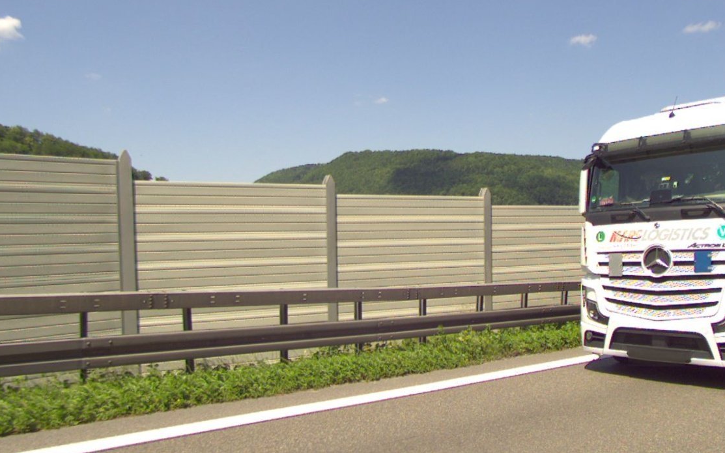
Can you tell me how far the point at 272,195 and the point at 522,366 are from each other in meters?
6.14

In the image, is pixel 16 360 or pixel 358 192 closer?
pixel 16 360

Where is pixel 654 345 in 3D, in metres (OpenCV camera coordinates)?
(3.80, 1.50, 8.31)

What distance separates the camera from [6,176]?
34.6 feet

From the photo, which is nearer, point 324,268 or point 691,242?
point 691,242

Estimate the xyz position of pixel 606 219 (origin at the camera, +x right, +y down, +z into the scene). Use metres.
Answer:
(3.42, -0.08, 9.04)

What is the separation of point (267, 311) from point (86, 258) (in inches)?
138

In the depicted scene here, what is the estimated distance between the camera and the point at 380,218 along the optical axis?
1402cm

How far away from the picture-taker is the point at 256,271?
1282 cm

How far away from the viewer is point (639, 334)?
340 inches

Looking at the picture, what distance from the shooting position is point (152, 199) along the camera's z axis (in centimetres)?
1199

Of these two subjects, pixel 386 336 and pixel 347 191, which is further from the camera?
pixel 347 191

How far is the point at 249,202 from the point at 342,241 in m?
2.15

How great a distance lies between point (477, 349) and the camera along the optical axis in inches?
388

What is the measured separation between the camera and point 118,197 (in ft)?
38.2

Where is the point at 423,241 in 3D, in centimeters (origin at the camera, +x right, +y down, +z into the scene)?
(137, 34, 1451)

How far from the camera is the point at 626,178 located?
33.1ft

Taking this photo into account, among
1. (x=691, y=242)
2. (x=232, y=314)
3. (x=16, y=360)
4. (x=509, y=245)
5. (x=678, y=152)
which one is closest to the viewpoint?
(x=16, y=360)

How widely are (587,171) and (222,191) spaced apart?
6669 mm

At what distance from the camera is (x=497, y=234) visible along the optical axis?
15.4 meters

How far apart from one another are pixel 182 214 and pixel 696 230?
8.63 metres

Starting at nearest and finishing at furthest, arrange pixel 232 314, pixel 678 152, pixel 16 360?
1. pixel 16 360
2. pixel 678 152
3. pixel 232 314

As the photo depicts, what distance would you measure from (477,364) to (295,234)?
208 inches
